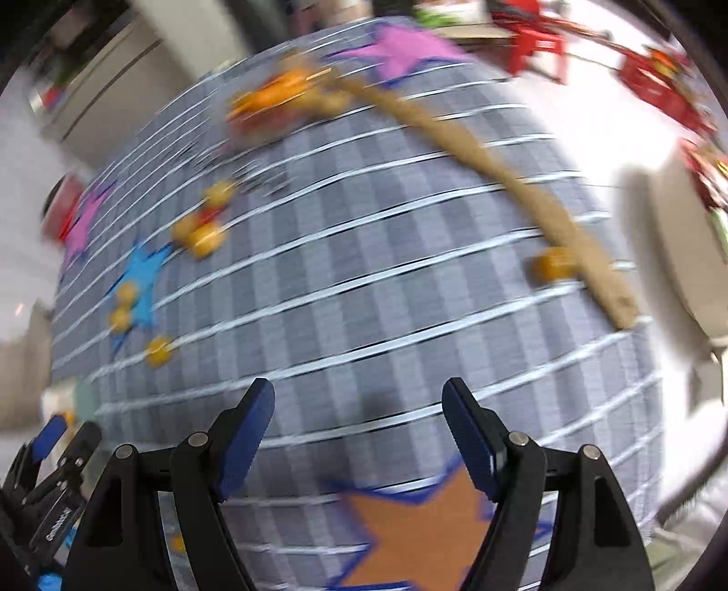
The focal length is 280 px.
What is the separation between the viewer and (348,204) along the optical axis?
19.1 centimetres

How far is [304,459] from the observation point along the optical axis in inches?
6.21

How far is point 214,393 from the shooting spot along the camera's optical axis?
0.18 m

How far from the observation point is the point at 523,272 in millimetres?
156

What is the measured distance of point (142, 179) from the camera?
277 millimetres

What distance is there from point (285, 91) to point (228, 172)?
0.316 ft

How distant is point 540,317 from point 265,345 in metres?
0.18

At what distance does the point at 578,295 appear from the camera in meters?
0.14

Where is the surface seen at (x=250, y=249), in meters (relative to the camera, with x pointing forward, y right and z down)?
(0.200, -0.082, -0.047)

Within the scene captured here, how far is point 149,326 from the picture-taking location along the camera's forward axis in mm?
208

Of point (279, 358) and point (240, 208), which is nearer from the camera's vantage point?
point (279, 358)

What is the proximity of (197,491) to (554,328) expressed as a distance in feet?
0.63

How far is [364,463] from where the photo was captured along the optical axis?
0.15 meters

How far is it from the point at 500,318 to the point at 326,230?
13.0 centimetres

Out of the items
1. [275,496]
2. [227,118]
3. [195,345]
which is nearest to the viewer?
[275,496]

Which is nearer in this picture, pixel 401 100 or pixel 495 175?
pixel 495 175

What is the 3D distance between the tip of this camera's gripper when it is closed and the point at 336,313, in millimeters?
59

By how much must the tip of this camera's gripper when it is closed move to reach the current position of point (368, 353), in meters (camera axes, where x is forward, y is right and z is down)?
(0.037, 0.006, -0.011)

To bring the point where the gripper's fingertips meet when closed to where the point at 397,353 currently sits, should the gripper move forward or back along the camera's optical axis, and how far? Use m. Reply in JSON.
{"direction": "forward", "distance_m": 0.034}

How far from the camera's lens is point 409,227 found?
178mm

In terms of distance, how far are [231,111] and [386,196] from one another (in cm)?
19.6

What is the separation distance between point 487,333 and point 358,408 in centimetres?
9.0

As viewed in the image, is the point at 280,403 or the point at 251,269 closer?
the point at 280,403

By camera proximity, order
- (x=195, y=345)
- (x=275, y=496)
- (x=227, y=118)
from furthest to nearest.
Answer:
(x=227, y=118), (x=195, y=345), (x=275, y=496)

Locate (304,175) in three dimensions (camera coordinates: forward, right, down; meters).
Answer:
(0.206, -0.043, -0.109)

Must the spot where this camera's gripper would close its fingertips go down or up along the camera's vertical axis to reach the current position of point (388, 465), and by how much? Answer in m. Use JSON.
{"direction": "down", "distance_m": 0.056}

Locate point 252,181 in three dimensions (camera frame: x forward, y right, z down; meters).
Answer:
(0.217, -0.093, -0.114)
